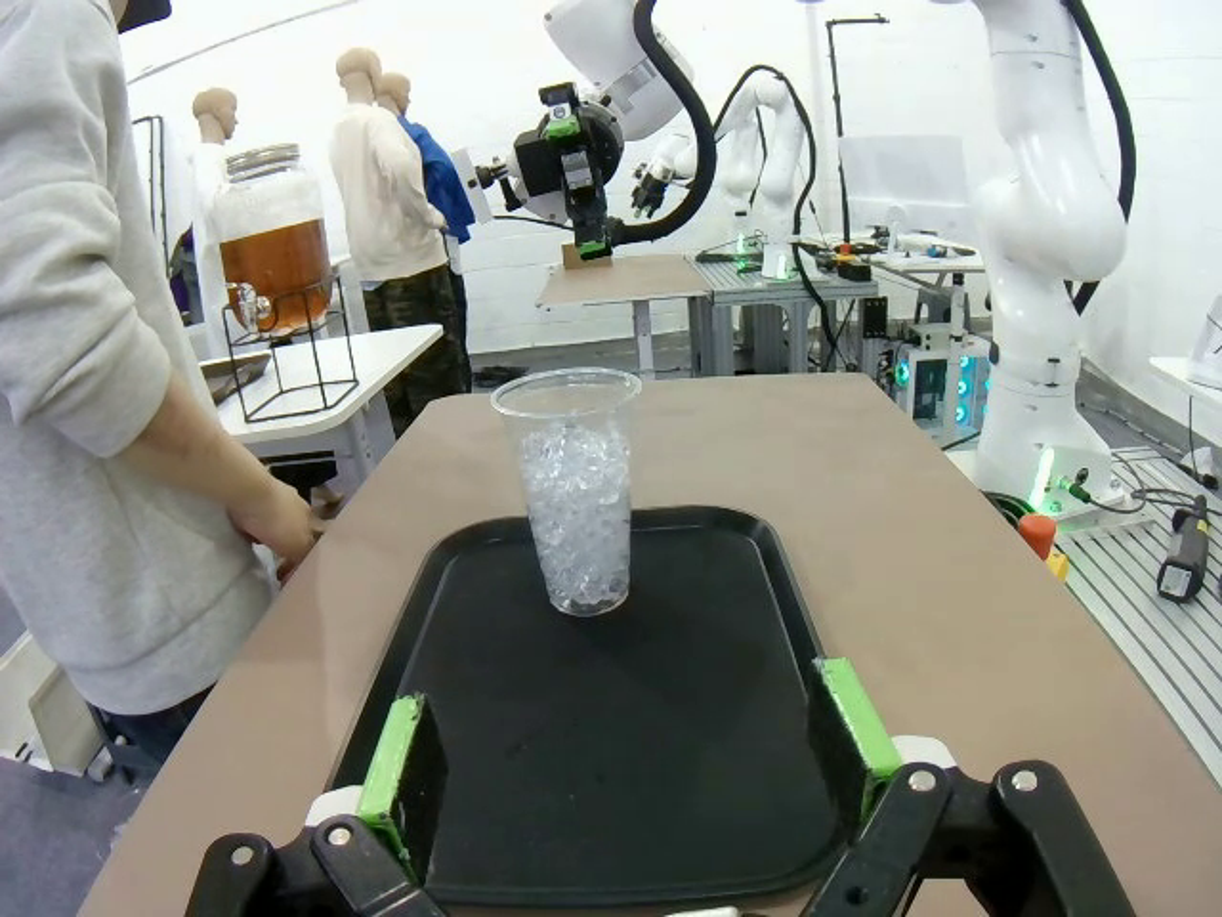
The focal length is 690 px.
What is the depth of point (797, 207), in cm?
224.1
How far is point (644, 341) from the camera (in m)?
2.470
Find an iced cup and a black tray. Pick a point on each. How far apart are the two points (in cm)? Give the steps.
Iced cup: at (562, 425), depth: about 38.8 cm
Black tray: at (634, 765), depth: about 33.6 cm
Gap across the image: about 18.2 cm
Depth gap = 38.8 - 33.6 = 5.2 cm
Distance = sqrt(gap across the image^2 + depth gap^2) = sqrt(18.2^2 + 5.2^2) = 18.9 cm
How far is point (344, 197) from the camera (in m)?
2.059
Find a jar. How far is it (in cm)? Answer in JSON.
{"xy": [270, 205], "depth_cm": 79.8}
